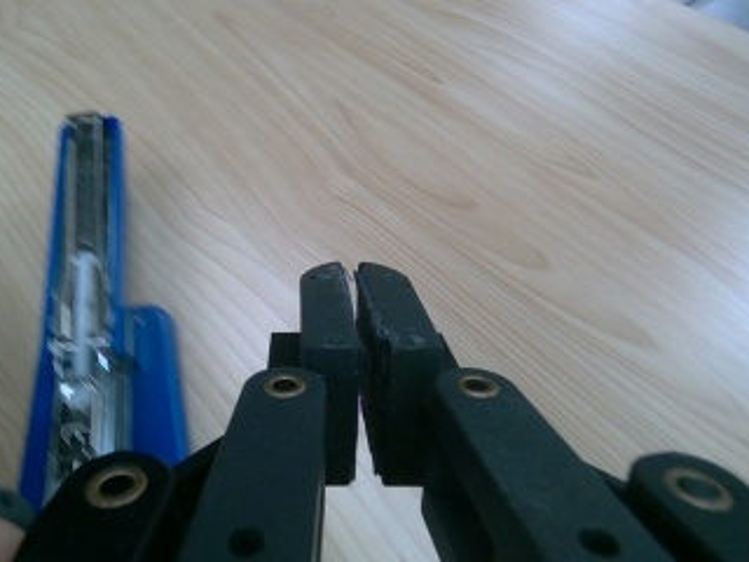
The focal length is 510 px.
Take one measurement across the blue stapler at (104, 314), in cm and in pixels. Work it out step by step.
Actual size ≈ 4.4 cm
Edge pixels: (44, 308), (172, 322)
Size in pixels = √((172 − 44)² + (322 − 308)²) = 129 px
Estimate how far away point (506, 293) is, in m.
0.210
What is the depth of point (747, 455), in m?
0.173
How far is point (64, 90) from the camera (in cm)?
28.6
